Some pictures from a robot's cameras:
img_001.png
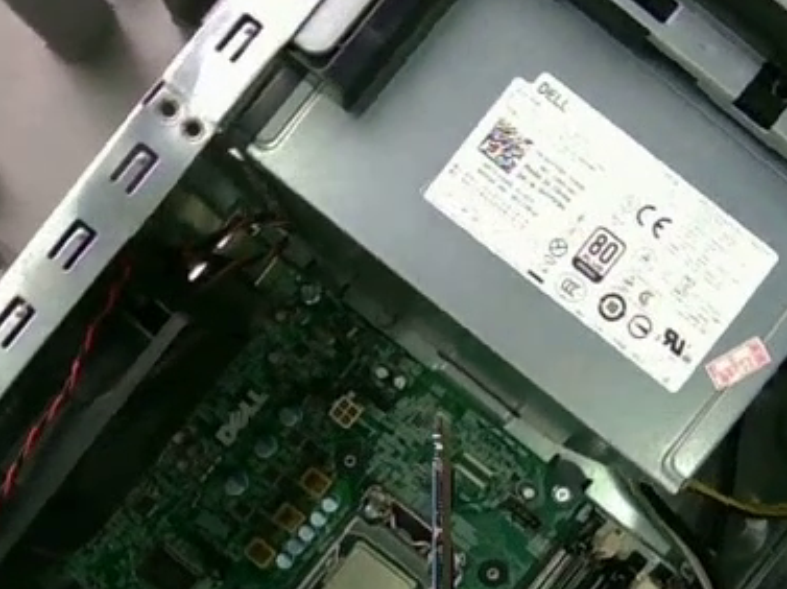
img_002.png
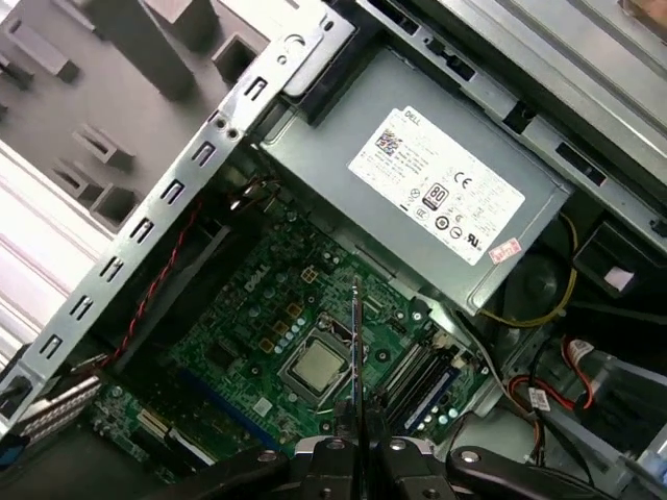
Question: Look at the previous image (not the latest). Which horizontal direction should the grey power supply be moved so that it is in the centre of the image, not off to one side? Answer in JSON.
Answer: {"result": "left"}

